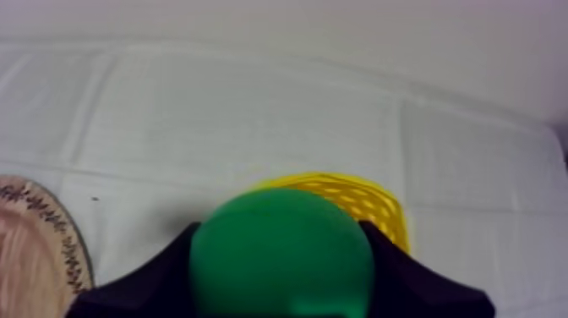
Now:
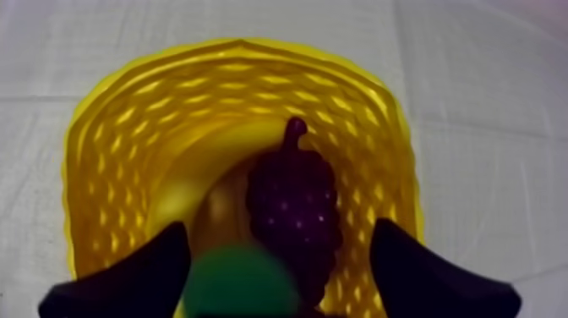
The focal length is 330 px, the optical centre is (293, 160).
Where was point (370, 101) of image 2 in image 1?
[386, 205]
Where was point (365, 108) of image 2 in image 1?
[382, 208]
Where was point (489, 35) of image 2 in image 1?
[468, 139]
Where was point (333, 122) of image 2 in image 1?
[361, 213]
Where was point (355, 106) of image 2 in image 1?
[376, 206]
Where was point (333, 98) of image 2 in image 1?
[364, 201]
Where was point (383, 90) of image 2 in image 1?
[394, 200]
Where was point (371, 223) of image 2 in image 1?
hidden
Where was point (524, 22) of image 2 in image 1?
[498, 122]
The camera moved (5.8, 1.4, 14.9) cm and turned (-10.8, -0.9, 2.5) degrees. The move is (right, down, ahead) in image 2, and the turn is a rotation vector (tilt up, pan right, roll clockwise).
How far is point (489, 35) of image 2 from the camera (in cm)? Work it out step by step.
In image 1: (468, 139)
Lens distortion: too large to triangulate
Estimated depth ≈ 34.3 cm
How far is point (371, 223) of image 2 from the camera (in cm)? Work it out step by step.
In image 1: hidden, so can't triangulate
Estimated depth ≈ 20.7 cm
